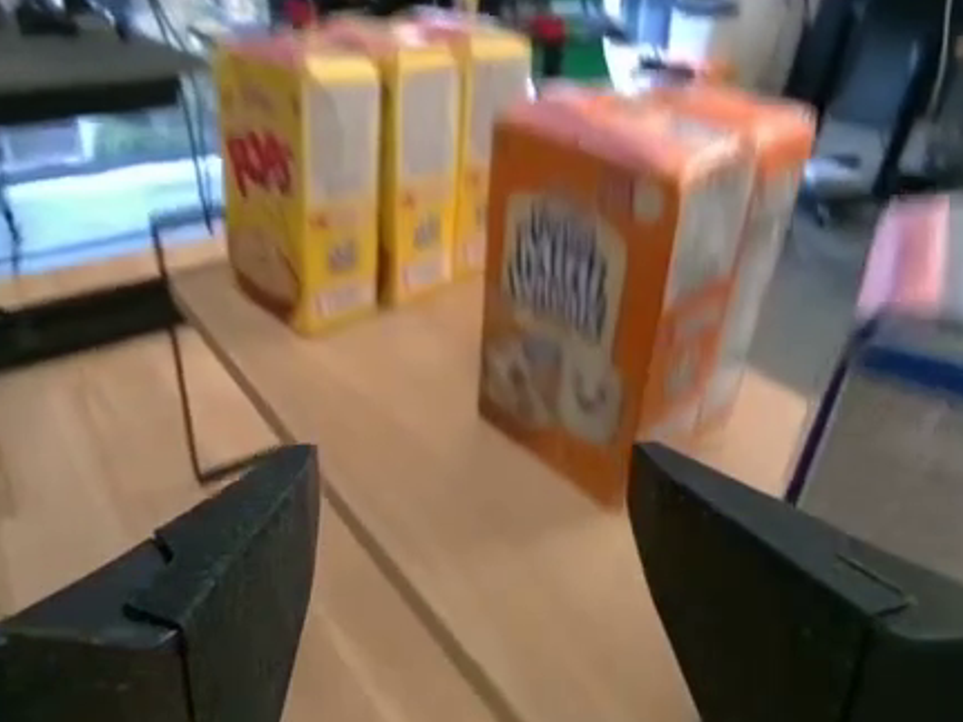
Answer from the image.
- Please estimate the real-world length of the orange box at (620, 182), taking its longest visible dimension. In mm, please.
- Estimated 125 mm.
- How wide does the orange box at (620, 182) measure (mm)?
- That'd be about 78 mm.
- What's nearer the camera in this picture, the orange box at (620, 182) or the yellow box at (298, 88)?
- It's the orange box.
